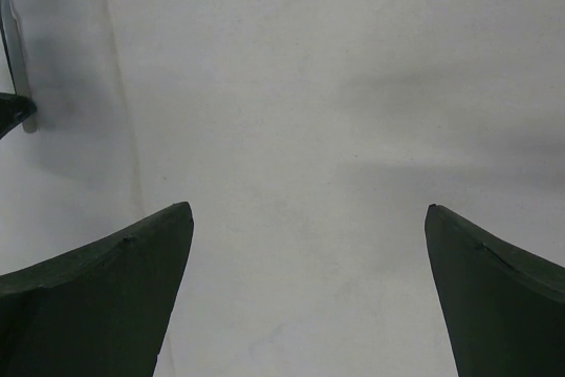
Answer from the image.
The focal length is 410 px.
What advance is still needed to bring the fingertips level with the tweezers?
18.2 cm
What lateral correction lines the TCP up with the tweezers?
Left: 22.3 cm
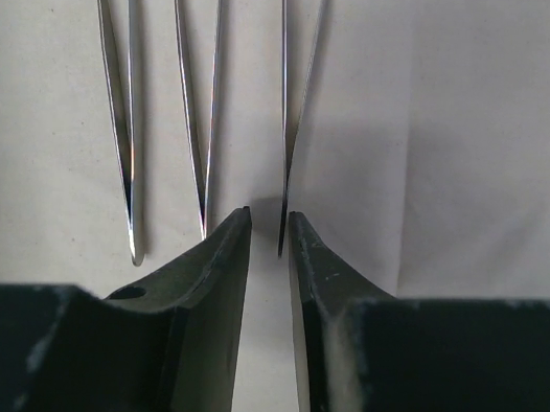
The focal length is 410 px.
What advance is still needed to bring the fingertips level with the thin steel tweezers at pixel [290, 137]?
2.1 cm
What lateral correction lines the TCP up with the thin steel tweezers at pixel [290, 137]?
Right: 0.7 cm
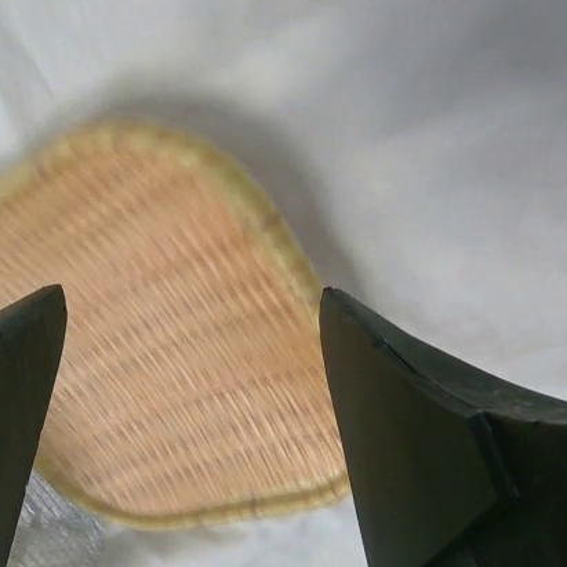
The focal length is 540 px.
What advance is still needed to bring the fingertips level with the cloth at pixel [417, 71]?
6.7 cm
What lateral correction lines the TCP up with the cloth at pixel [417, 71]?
Right: 7.0 cm
